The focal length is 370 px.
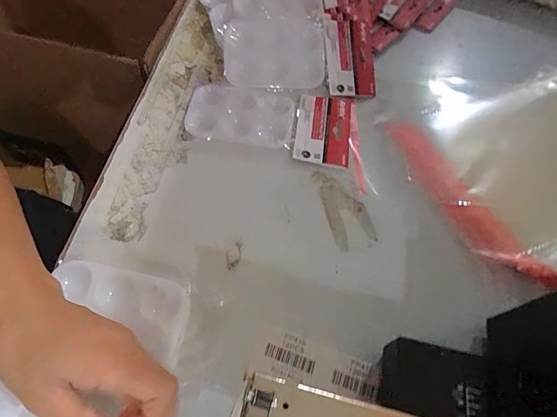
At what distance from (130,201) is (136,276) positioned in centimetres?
9.5

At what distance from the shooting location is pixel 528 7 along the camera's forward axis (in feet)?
1.93

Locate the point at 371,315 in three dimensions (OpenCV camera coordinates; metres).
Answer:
(0.084, 0.097, 0.347)

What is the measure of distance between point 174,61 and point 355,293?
1.230 feet

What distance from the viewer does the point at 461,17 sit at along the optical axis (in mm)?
564

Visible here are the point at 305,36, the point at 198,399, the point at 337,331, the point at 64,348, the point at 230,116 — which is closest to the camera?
the point at 64,348

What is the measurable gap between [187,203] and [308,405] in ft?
0.79

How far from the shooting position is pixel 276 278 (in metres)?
0.36

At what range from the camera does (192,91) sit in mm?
458

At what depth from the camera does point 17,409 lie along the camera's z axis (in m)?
0.22

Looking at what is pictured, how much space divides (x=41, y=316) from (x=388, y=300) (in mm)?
285

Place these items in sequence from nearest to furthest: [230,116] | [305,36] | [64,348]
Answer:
[64,348], [230,116], [305,36]

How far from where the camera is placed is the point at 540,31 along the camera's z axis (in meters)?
0.59

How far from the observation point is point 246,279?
352 millimetres

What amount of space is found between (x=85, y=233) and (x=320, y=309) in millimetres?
238

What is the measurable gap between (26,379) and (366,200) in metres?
0.33

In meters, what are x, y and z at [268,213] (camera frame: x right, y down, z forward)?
(-0.011, 0.005, 0.390)

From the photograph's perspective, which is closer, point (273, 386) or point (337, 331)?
point (273, 386)

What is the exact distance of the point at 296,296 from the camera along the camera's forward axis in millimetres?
351

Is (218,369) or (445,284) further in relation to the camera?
(445,284)

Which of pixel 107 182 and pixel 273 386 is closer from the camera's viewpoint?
pixel 273 386

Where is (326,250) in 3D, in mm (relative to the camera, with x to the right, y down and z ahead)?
(47, 43, 379)

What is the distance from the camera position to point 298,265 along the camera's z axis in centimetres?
36.8
